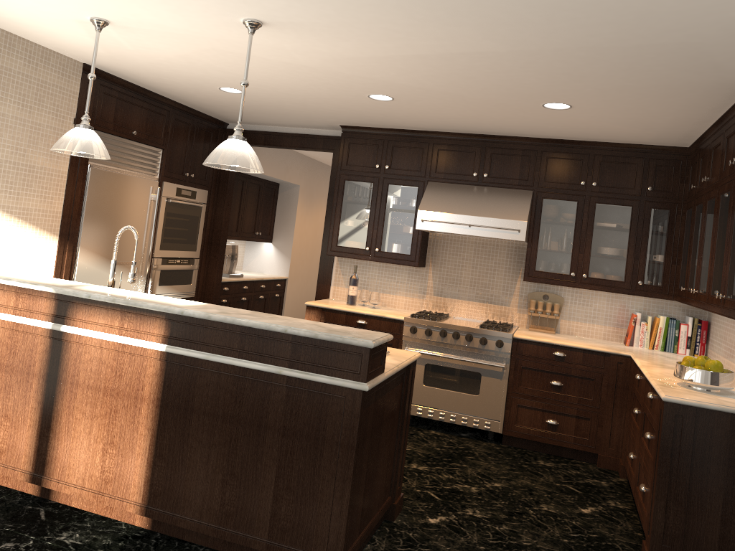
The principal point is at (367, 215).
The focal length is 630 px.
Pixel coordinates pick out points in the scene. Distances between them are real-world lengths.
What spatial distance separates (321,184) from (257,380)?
6.62m

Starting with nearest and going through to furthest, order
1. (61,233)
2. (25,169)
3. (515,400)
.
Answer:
(25,169)
(61,233)
(515,400)

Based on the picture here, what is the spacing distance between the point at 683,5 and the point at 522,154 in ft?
10.1

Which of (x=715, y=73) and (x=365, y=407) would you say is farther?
(x=715, y=73)

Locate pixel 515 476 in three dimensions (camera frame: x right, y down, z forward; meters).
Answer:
(1.04, 1.84, 4.45)

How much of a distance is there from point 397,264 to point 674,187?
242 centimetres

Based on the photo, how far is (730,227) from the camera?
11.9ft

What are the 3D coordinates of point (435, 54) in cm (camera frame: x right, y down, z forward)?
(38, -90, 351)

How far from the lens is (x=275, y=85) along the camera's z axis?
475 centimetres

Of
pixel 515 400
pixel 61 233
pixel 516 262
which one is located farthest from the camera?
pixel 516 262

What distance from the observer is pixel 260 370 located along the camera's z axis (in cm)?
288

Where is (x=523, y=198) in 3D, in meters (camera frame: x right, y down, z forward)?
(1.34, -0.15, 5.45)

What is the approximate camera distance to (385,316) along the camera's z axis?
18.0ft

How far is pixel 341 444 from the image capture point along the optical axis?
2.74m

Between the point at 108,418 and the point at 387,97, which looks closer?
the point at 108,418

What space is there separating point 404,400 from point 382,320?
1982mm

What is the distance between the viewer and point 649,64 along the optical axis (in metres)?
3.25

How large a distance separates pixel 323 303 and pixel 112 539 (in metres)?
3.03

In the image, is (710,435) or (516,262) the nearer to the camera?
(710,435)

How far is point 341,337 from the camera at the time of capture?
2.76 metres

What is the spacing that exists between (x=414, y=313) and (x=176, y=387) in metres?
2.82

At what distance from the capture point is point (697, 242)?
4.52m

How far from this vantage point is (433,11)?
289 centimetres
